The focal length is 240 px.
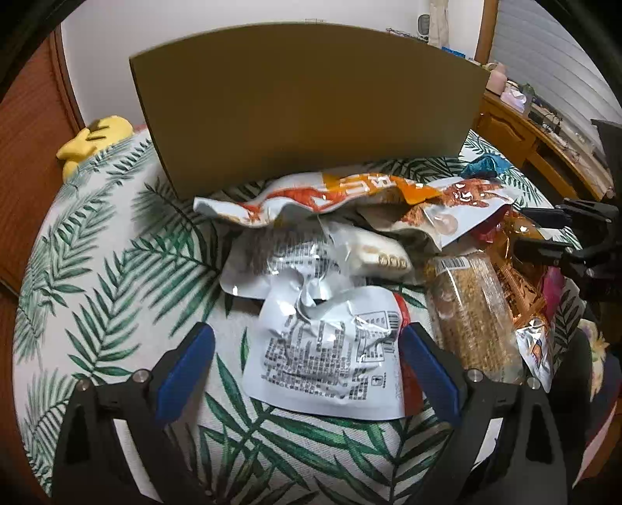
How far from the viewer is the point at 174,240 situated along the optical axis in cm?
14.7

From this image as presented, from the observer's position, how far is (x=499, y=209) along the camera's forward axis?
14.5cm

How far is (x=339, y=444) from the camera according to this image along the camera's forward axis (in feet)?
0.28

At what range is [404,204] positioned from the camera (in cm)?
15.0

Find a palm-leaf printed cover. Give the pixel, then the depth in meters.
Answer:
(117,280), 0.126 meters

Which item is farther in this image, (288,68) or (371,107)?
(371,107)

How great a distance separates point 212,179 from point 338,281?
0.12m

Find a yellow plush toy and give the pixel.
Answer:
(93, 136)

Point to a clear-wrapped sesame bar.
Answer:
[470,311]

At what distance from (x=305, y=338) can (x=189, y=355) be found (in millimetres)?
50

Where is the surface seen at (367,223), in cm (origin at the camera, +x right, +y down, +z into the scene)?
(3.9, -2.3, 15.4)

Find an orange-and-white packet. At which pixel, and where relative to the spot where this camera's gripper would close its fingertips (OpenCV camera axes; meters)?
(311,194), offset (0.002, -0.070, 0.000)

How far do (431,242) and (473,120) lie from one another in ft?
0.61

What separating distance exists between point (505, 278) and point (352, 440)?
0.14 metres

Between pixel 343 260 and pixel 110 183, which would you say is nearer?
pixel 343 260

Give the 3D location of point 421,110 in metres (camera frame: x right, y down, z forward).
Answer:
(0.099, -0.129, 0.163)

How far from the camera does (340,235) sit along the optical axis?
0.12m

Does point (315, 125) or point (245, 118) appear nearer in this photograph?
point (245, 118)

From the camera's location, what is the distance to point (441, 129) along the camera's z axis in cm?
18.7

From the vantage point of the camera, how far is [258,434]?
0.282 feet

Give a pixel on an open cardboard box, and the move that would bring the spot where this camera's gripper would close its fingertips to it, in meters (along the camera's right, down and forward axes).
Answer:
(307, 105), offset (-0.001, -0.138, 0.007)

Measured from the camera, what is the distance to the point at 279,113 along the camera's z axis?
0.14 metres
